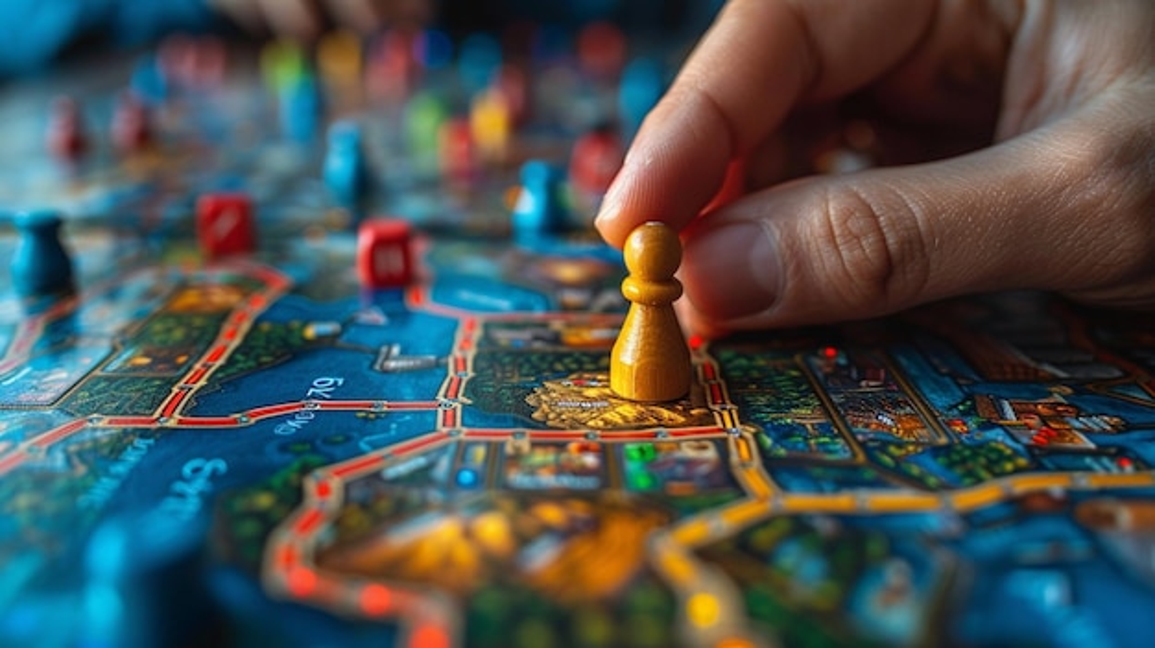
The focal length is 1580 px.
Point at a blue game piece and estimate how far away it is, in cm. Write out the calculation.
Location: (345, 163)
Edges: (342, 120), (349, 207)
Span in pixels = √((349 − 342)² + (207 − 120)²) = 87 px
Physical span ≈ 2.2 cm
Depth = focal length × physical span ÷ span in pixels = 1580 × 2.2 ÷ 87 = 40.0 cm
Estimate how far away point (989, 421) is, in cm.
24.7
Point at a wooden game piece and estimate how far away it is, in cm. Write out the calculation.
Location: (652, 322)
Edges: (650, 401), (654, 222)
Span in pixels = √((654 − 650)² + (401 − 222)²) = 179 px
Physical span ≈ 2.9 cm
Depth = focal length × physical span ÷ span in pixels = 1580 × 2.9 ÷ 179 = 25.6 cm
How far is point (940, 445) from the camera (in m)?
0.239
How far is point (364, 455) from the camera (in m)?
0.235
